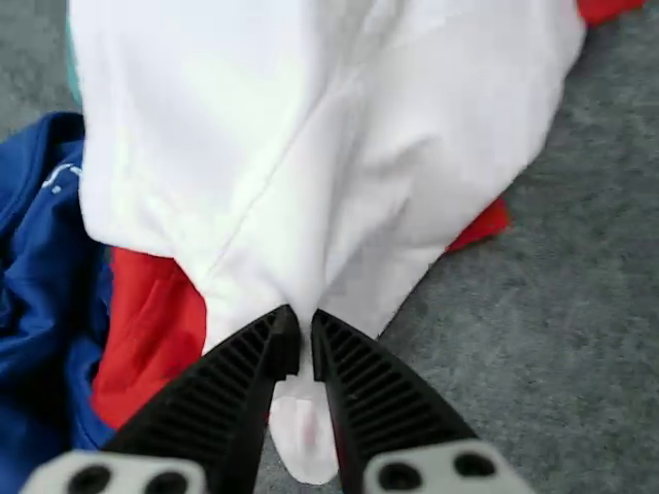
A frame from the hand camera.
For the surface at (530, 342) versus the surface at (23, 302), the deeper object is the surface at (530, 342).
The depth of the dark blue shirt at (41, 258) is sixteen centimetres.
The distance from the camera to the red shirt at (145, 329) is sixteen centimetres.
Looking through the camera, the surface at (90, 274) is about eighteen centimetres away.
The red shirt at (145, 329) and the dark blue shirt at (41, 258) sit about four centimetres from each other.
